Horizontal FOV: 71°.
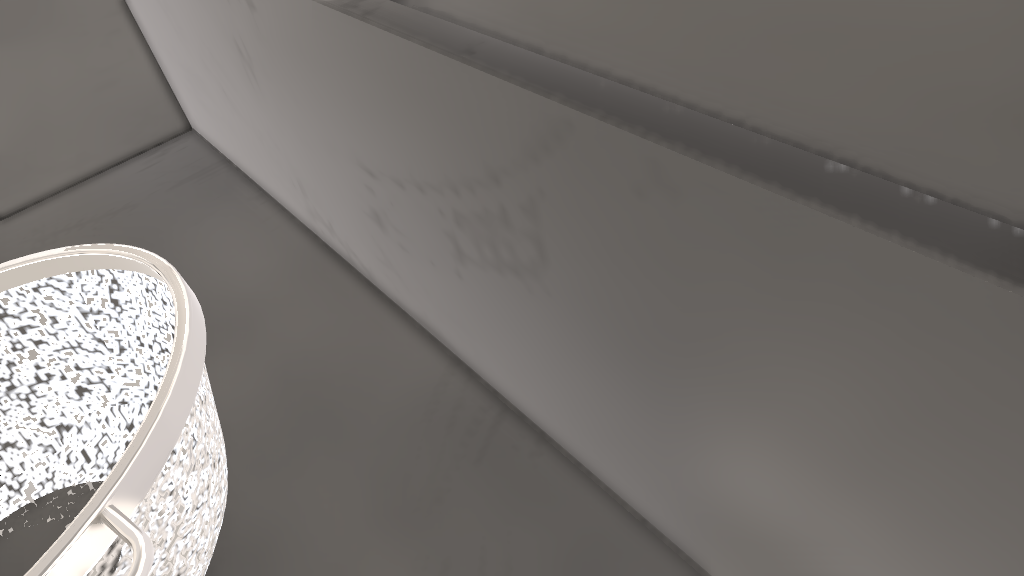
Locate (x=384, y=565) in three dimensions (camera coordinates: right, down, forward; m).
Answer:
(-0.041, 0.090, 0.233)

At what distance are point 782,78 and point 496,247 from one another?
0.10 metres

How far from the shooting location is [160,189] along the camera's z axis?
438 mm

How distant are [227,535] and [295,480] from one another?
2.8 cm

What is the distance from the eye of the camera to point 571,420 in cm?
23.3

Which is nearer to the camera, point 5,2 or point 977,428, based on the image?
point 977,428

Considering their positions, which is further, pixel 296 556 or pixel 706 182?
pixel 296 556

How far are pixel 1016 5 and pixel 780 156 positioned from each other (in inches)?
1.50

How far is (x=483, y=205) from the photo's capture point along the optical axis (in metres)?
0.20

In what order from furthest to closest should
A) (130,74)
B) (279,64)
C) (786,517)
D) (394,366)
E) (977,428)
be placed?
(130,74), (394,366), (279,64), (786,517), (977,428)

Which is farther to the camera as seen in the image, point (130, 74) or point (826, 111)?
point (130, 74)

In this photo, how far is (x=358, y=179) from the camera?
0.883ft

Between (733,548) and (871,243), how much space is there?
0.382 feet

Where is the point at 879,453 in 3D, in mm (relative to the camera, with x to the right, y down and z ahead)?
(64, 29, 126)

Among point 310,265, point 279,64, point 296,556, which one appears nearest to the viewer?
point 296,556

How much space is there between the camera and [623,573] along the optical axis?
0.716 ft

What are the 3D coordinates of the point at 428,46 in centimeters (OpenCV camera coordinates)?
(-2.0, -5.8, 17.3)

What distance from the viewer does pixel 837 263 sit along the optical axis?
0.11m

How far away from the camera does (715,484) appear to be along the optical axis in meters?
0.18

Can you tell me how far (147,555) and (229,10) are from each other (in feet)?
0.70

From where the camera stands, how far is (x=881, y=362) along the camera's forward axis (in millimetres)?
114

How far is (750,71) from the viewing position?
118 millimetres

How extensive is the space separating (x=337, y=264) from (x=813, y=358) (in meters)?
0.27
